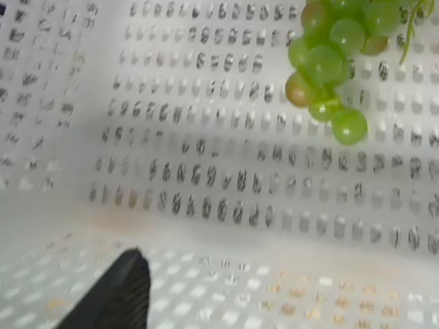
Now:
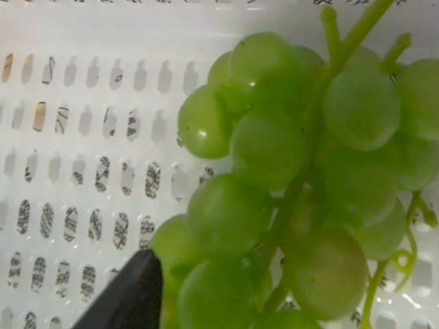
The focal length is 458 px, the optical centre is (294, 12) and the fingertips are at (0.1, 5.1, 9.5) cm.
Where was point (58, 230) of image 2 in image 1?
[242, 15]
